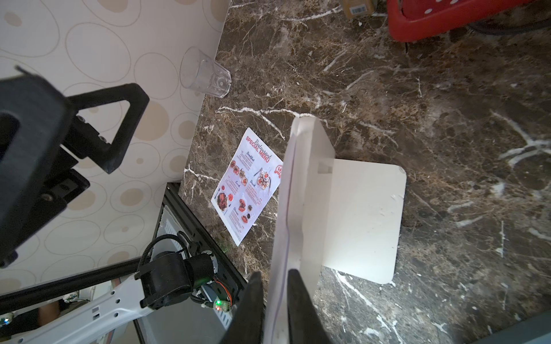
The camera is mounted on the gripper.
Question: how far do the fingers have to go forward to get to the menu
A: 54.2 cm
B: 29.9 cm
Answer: B: 29.9 cm

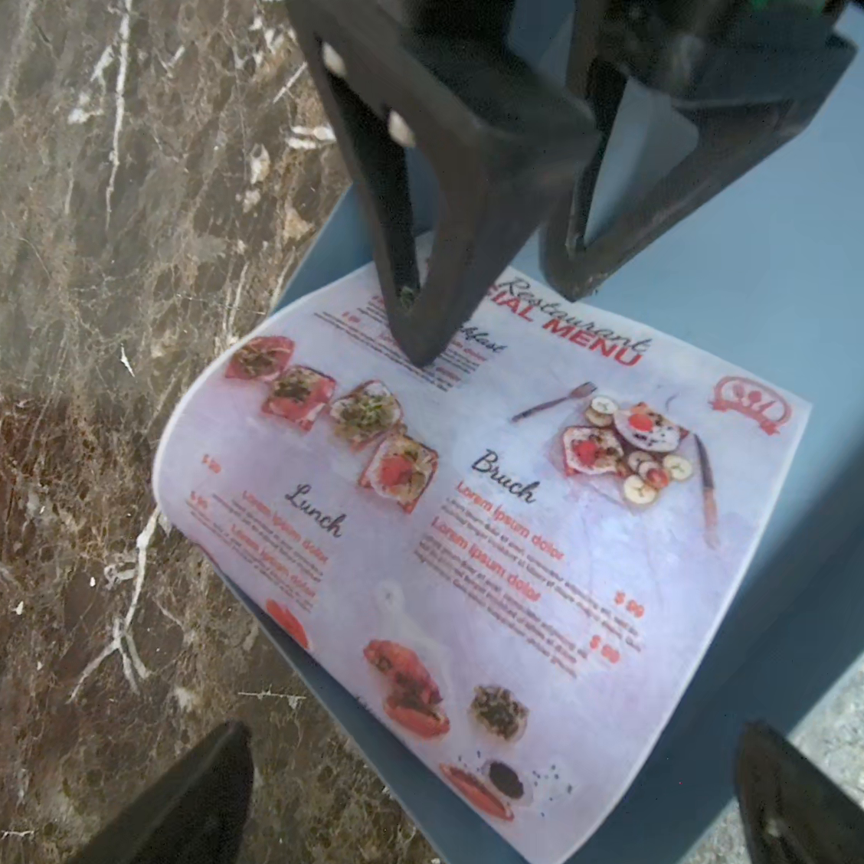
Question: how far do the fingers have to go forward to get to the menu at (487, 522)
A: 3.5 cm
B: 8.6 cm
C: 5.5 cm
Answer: A: 3.5 cm

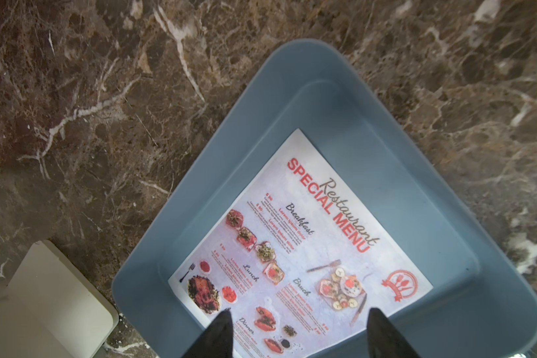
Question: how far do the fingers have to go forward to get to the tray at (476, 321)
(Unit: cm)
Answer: 2.4 cm.

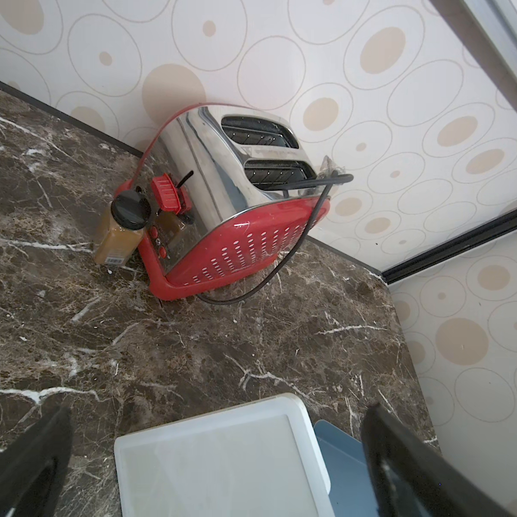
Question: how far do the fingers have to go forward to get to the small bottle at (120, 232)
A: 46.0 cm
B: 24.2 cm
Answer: B: 24.2 cm

